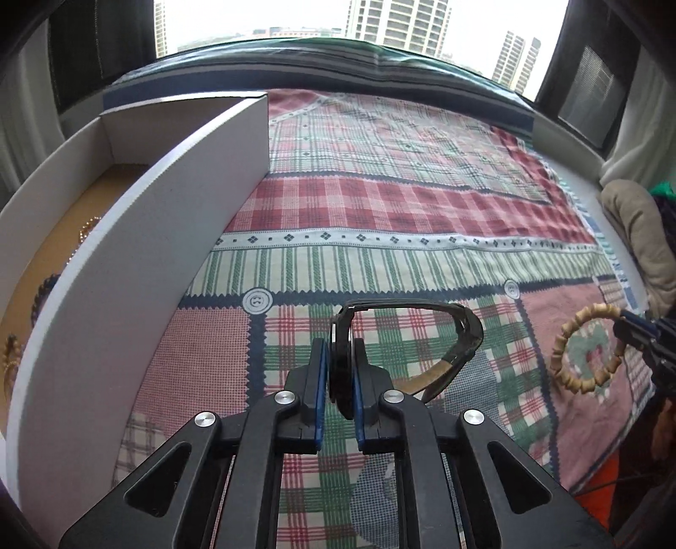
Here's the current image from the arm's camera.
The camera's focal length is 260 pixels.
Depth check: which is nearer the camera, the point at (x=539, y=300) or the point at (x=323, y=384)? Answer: the point at (x=323, y=384)
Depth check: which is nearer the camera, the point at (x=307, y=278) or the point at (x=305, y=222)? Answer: the point at (x=307, y=278)
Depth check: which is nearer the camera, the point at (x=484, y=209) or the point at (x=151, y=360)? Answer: the point at (x=151, y=360)
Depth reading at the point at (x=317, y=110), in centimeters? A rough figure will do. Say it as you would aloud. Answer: forty-one centimetres
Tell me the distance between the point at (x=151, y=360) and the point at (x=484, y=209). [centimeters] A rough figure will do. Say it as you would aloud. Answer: forty centimetres
